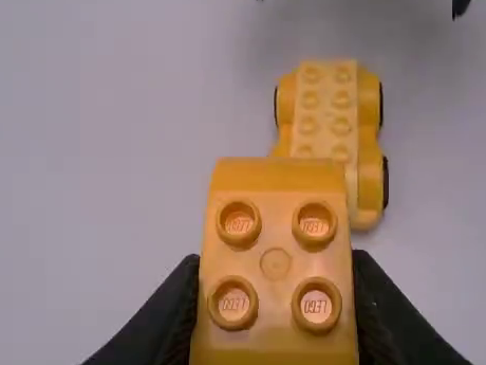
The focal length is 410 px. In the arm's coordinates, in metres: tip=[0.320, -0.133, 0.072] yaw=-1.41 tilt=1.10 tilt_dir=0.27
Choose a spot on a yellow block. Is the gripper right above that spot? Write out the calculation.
Yellow block: at (277, 312)
Going straight down, the gripper lands at: (277, 276)
Offset right in the image ≈ 0.002 m
Offset up in the image ≈ -0.009 m
Image right, in the arm's axes = (cos(yaw), sin(yaw)) = (cos(-1.41), sin(-1.41)) = (0.160, -0.987)
Image up, in the arm's axes = (-sin(yaw), cos(yaw)) = (0.987, 0.160)
Move = offset right × image right + offset up × image up = 0.002 × (0.160, -0.987) + (-0.009) × (0.987, 0.160) = (-0.009, -0.003) m
Target = tip + move = (0.320, -0.133) + (-0.009, -0.003) = (0.311, -0.136) m
Distance to move = √((-0.009)² + (-0.003)²) = 0.009 m
Lined up (within 0.02 m)? 0.009 < 0.02, so yes
